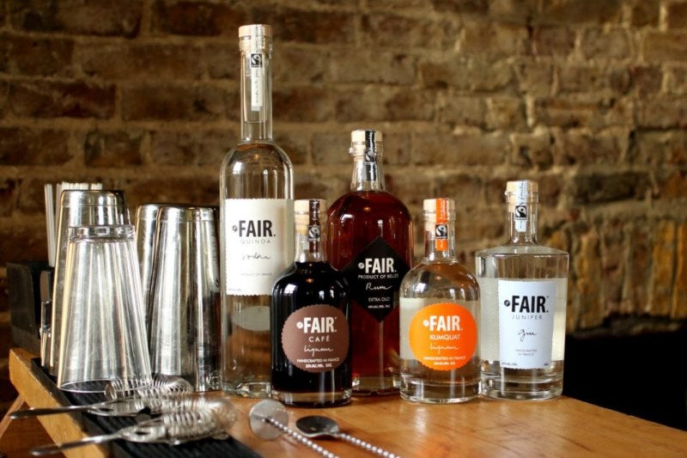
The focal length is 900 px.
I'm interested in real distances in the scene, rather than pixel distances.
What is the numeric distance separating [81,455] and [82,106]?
1.03m

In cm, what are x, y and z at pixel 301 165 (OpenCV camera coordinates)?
(-9, -14, 192)

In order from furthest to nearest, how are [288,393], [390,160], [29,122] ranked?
1. [390,160]
2. [29,122]
3. [288,393]

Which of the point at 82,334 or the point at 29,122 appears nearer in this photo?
the point at 82,334

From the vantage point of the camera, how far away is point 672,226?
2.30 meters

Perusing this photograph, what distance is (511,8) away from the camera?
2.13m

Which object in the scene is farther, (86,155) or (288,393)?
(86,155)

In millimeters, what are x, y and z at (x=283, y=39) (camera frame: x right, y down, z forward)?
(-125, -397, 1891)

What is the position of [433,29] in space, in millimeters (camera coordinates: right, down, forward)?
(205, -454, 2051)

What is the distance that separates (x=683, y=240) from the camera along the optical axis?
7.59ft

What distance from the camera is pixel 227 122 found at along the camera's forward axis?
1.83 m

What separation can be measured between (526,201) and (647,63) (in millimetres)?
1497

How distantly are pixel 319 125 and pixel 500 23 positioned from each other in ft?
1.76

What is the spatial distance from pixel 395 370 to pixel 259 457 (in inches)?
11.6

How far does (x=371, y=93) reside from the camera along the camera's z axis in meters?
1.98

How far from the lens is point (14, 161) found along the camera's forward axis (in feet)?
5.44

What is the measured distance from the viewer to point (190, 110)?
1802 millimetres

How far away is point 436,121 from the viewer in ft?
6.75

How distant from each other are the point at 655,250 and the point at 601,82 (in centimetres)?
45

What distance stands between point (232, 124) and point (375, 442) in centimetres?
115

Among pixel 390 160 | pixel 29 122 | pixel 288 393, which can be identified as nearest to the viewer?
pixel 288 393

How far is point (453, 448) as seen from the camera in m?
0.77

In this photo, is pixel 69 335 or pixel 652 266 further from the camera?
pixel 652 266
